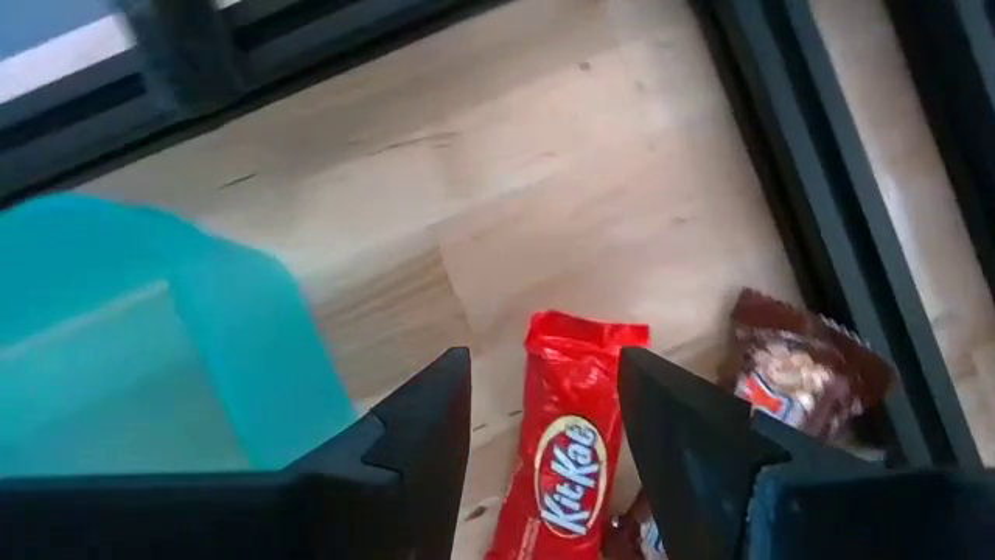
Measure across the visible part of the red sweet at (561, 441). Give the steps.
Actual span ≈ 3.0 cm
Edge pixels: (521, 434), (618, 451)
Apparent span = √((618 - 521)² + (451 - 434)²) = 98 px
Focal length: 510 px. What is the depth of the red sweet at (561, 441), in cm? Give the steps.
Depth = focal length × actual span / apparent span = 510 × 3.0 / 98 = 15.6 cm
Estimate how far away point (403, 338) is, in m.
0.160
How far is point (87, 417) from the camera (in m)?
0.161
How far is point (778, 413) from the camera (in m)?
0.142
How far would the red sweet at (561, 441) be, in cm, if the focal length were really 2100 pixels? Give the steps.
Depth = focal length × actual span / apparent span = 2100 × 3.0 / 98 = 64.3 cm
